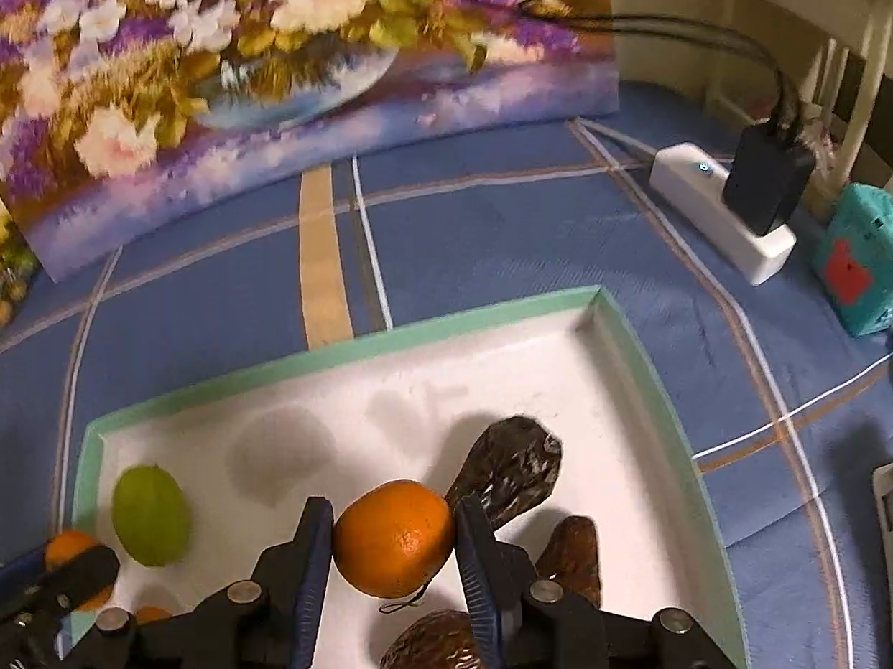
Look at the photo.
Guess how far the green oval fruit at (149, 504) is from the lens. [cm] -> Estimated at 17.8 centimeters.
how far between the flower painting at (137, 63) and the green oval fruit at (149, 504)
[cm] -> Somewhere around 32.9 centimeters.
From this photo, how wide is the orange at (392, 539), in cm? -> It measures about 3.2 centimeters.
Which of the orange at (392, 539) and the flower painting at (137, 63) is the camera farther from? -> My answer is the flower painting.
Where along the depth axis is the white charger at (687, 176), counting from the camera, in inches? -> About 8.8 inches from the camera.
